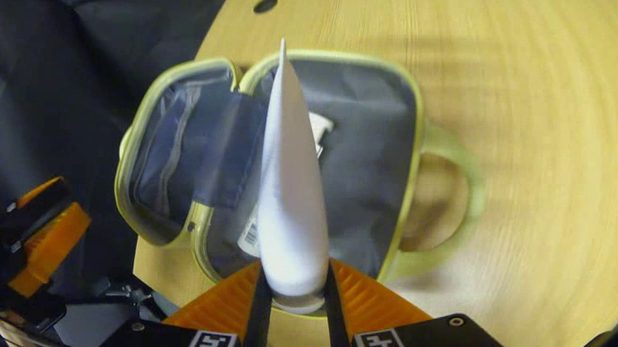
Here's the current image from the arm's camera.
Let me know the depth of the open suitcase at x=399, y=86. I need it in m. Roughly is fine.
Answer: 0.25 metres
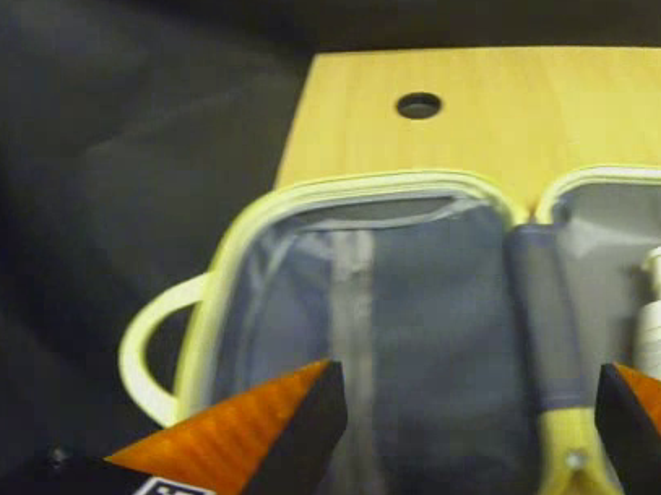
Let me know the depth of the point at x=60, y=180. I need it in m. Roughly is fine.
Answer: 0.75 metres
